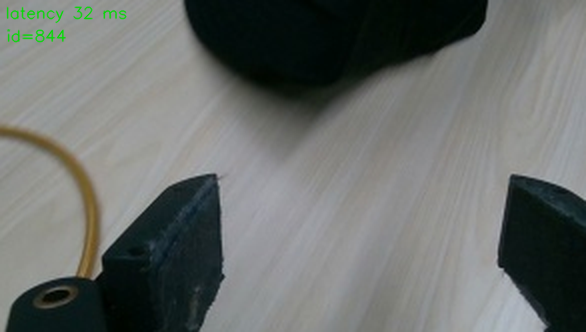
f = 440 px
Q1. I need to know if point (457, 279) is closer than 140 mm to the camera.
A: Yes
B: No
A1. B

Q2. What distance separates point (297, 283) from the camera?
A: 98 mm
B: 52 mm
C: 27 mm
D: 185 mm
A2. D

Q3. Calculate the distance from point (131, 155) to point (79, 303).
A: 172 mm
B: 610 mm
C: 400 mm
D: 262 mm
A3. A

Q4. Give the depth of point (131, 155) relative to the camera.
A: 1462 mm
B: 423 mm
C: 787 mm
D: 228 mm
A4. D

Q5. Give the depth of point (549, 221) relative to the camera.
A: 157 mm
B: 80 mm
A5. B

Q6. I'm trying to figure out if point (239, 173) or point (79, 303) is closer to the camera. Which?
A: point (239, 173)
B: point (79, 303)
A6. B

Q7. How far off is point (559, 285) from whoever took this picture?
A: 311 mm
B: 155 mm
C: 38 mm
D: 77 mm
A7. D

